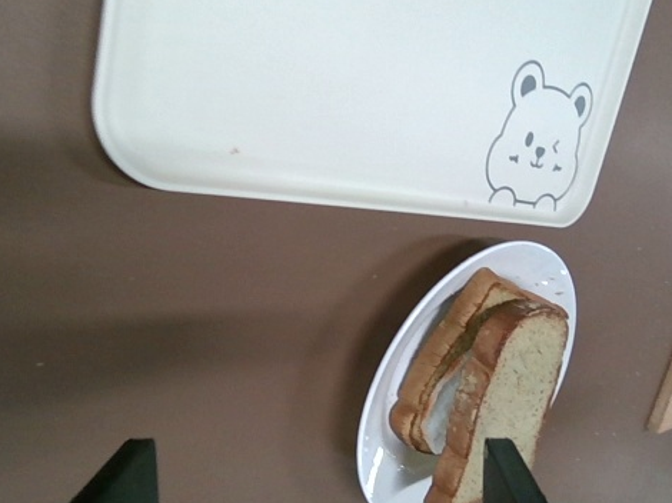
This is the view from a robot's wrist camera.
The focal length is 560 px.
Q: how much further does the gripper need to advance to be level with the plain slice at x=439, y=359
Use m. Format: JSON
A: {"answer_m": 0.196}
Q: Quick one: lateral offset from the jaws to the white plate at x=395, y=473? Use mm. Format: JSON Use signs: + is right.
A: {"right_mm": 37}
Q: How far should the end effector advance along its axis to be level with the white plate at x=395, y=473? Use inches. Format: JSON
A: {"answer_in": 8.5}
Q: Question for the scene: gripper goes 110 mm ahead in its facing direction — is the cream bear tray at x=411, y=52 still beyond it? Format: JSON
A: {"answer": true}
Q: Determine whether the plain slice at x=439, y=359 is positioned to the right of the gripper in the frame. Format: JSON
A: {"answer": true}
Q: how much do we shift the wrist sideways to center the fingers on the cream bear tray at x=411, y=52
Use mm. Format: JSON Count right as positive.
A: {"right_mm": 40}
